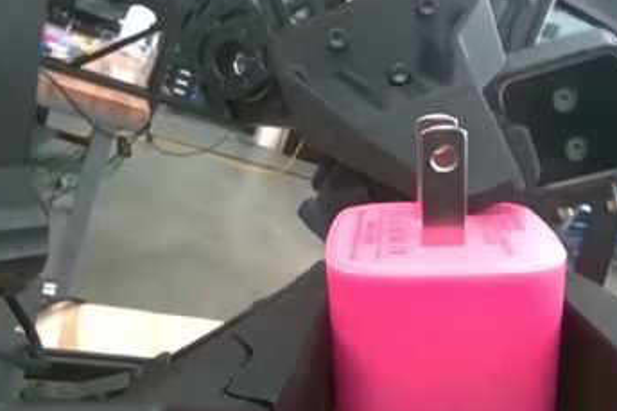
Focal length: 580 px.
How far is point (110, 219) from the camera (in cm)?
282.5
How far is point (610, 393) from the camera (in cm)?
7.6
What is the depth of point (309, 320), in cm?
8.0
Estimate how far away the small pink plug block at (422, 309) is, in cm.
8.2
